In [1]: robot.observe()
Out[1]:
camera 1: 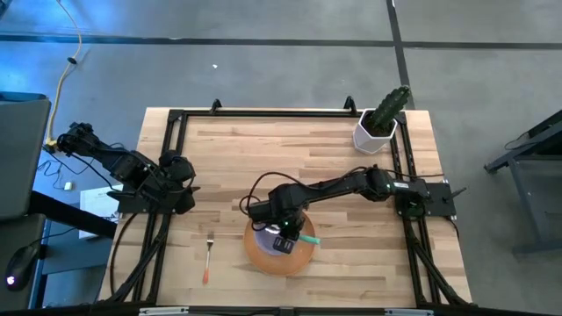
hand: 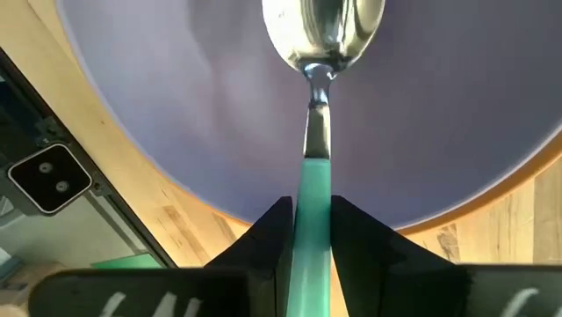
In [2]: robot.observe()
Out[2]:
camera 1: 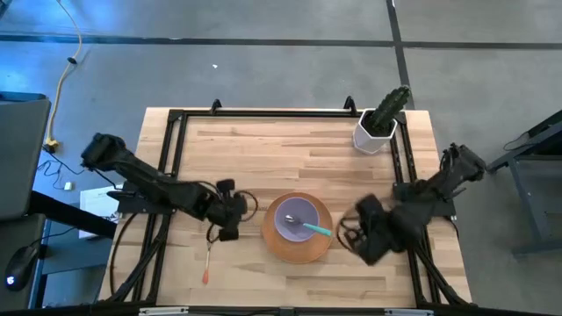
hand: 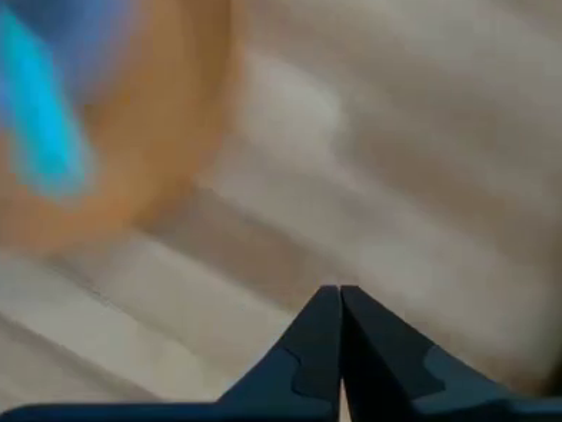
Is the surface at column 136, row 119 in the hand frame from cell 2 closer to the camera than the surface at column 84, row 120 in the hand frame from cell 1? no
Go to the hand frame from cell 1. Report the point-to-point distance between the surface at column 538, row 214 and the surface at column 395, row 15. 153 mm
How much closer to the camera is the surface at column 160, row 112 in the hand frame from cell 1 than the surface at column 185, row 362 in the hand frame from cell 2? 180 mm
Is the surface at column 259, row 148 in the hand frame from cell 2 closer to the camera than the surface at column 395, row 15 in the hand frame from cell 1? no
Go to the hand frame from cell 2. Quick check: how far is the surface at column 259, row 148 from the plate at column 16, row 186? 153 mm
